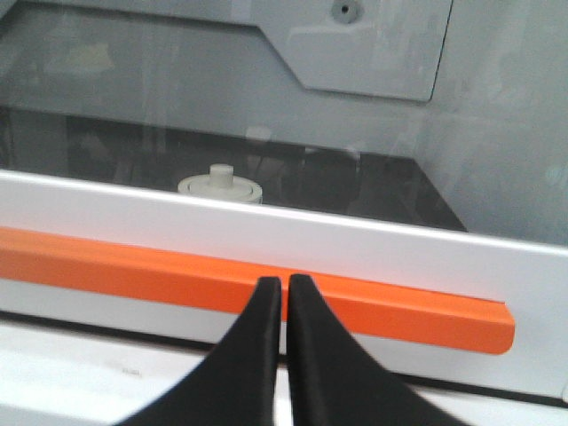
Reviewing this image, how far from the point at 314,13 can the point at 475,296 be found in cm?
77.1

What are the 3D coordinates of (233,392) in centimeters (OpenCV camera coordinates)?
(-0.8, 2.9, 6.7)

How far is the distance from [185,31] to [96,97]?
236mm

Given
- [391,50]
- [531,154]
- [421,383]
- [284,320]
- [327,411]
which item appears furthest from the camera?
[391,50]

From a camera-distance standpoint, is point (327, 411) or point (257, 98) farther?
point (257, 98)

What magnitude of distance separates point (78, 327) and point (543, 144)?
1.472 feet

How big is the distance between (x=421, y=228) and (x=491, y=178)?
0.348m

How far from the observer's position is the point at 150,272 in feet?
0.847

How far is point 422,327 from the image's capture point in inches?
9.92

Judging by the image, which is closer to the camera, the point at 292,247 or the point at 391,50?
the point at 292,247

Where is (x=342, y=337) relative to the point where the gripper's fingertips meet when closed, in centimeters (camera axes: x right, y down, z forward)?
(1.1, -0.3, -3.3)

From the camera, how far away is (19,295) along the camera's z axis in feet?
0.958

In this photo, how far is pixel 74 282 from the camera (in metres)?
0.264

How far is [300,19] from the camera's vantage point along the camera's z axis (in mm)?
892

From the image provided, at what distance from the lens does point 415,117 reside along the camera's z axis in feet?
3.047

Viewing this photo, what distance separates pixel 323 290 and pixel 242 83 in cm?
71.8

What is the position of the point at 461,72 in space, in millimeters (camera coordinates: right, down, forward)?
(315, -227, 786)

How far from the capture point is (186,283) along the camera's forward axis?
0.846ft

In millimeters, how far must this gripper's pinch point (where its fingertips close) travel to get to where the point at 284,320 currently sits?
114

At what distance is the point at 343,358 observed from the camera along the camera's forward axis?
7.9 cm

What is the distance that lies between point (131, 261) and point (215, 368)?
0.667 feet

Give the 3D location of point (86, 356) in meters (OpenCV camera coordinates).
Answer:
(-0.126, 0.100, 0.283)

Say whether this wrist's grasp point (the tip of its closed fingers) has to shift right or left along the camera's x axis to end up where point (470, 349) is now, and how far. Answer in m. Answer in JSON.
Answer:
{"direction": "right", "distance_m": 0.106}

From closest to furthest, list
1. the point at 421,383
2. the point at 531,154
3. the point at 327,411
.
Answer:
the point at 327,411 < the point at 421,383 < the point at 531,154

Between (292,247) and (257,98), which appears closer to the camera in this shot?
(292,247)

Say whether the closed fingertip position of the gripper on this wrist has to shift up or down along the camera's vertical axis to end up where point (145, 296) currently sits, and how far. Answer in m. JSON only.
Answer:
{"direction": "down", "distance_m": 0.028}

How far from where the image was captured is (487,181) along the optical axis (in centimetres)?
56.5
